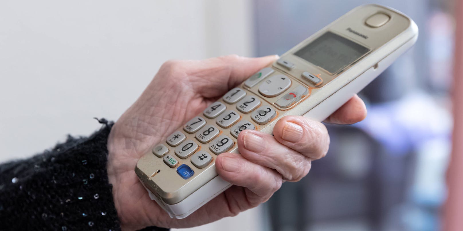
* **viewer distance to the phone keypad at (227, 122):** 30 centimetres
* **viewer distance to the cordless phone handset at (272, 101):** 31 centimetres
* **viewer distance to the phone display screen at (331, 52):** 32 centimetres
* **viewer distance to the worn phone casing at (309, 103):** 30 centimetres
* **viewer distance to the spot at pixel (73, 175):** 31 centimetres
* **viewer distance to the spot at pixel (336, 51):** 32 centimetres
